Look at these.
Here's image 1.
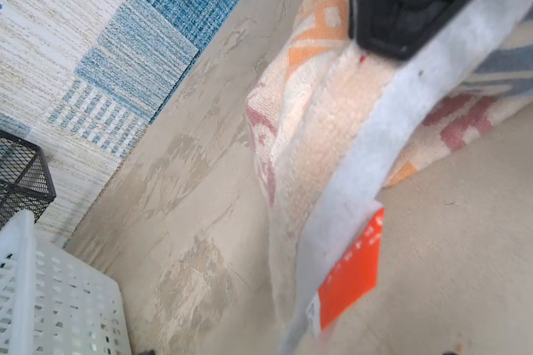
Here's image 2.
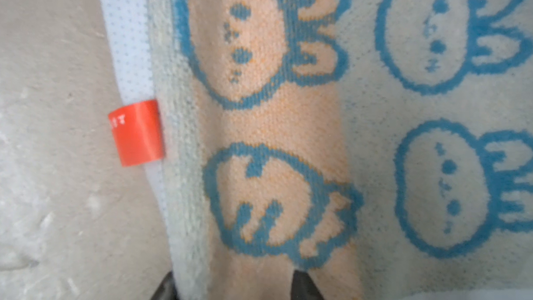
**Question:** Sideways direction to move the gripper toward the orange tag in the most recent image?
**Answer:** Left

